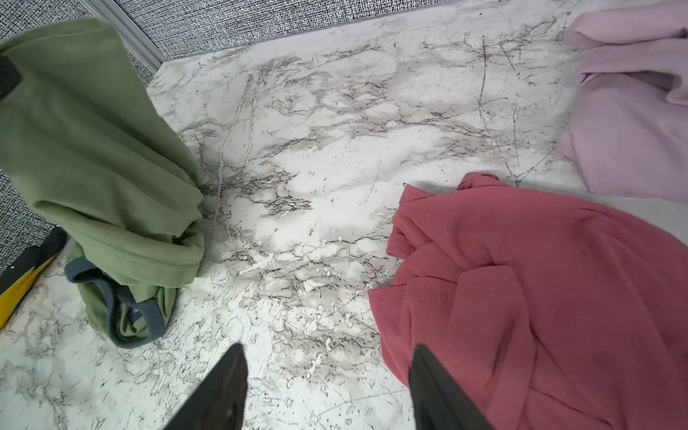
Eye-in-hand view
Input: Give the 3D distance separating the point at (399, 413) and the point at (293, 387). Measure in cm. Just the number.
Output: 9.5
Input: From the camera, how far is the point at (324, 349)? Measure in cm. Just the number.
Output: 27.4
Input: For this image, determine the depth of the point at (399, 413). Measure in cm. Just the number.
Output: 23.7
